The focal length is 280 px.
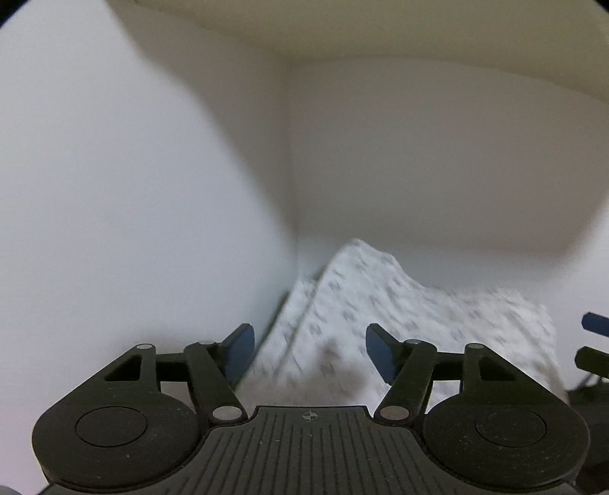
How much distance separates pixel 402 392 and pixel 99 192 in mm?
146

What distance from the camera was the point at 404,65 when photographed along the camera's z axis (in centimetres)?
26.0

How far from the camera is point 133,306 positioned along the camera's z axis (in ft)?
0.423

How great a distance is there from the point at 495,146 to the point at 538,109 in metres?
0.087

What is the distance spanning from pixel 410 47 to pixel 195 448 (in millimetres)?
329

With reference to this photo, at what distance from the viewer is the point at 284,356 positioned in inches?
8.70

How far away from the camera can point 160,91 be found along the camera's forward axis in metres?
0.125

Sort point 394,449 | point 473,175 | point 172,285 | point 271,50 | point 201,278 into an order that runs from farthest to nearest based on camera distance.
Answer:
point 473,175 > point 271,50 > point 201,278 > point 172,285 > point 394,449

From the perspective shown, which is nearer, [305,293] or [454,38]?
[454,38]

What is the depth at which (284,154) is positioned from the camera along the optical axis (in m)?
0.281

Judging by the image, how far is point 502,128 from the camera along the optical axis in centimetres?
25.8

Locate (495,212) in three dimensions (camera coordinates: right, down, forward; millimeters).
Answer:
(223, -61, 298)

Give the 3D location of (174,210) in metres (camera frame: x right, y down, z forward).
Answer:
(-0.082, -0.030, 0.154)

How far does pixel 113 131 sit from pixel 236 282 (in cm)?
14.6

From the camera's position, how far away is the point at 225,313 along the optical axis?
20.9cm

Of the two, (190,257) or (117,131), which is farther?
(190,257)

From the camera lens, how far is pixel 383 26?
173 mm

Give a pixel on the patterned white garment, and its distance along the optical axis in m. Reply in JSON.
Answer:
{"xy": [381, 305], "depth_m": 0.255}
